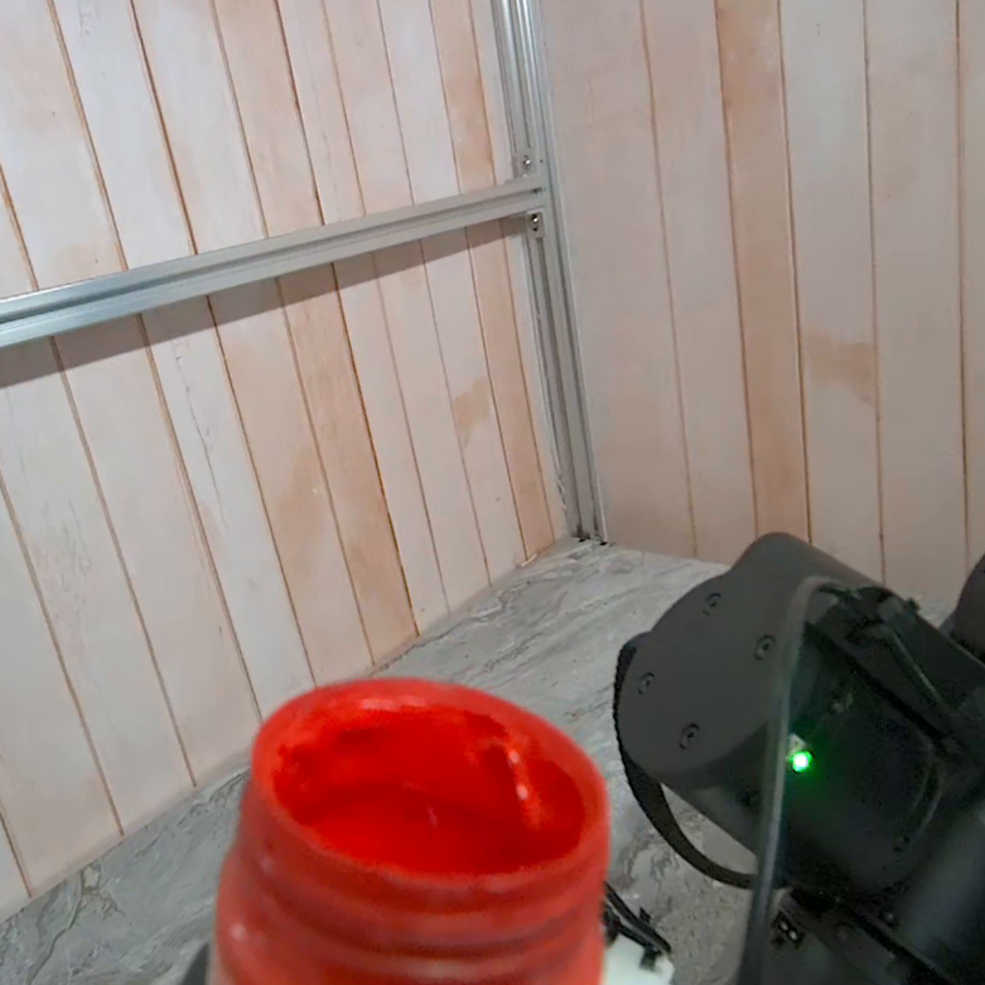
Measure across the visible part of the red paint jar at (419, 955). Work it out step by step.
Real span ≈ 2.8 cm
Opposite edges: (215, 943), (600, 966)
Apparent span = sqrt((600 - 215)^2 + (966 - 943)^2) = 386 px
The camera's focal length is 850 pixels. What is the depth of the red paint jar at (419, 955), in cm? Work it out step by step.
Distance from the camera = focal length * real span / apparent span = 850 * 2.8 / 386 = 6.2 cm
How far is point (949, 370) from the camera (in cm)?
69.0
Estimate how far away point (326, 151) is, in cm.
74.4
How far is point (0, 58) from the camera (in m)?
0.578
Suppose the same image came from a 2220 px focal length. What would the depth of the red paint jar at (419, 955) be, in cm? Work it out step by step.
Distance from the camera = focal length * real span / apparent span = 2220 * 2.8 / 386 = 16.1 cm
